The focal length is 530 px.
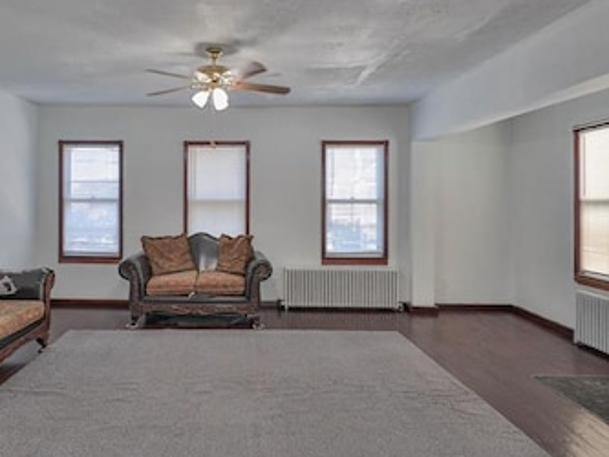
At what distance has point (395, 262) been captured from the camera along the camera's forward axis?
7481 millimetres

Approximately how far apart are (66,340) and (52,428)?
211 centimetres

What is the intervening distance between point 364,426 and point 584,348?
311 centimetres

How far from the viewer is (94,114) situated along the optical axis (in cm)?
691

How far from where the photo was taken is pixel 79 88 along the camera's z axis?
568 cm

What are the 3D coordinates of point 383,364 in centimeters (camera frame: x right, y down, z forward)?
(65, 118, 481)

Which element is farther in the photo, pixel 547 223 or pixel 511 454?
pixel 547 223

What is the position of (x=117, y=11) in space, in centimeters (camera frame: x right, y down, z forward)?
(-125, -144, 329)

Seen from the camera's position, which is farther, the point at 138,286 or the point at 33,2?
the point at 138,286

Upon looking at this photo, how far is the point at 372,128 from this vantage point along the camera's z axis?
736cm

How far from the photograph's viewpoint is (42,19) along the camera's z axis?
3.39 metres

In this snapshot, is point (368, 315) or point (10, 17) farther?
point (368, 315)

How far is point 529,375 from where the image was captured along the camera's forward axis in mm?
4745

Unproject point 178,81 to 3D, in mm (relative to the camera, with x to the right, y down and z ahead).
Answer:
(-1378, -1592, 5474)

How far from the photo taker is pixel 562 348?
5632 mm

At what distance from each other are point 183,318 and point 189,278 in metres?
0.65

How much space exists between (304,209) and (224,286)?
1883 mm

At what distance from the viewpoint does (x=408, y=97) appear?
264 inches

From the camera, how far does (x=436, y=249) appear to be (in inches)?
288

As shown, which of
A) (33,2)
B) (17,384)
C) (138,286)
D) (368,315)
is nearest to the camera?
(33,2)

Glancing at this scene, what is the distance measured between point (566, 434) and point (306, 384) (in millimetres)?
1704

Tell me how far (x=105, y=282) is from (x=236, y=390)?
12.3 ft

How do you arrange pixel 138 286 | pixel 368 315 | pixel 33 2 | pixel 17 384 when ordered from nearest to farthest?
pixel 33 2
pixel 17 384
pixel 138 286
pixel 368 315
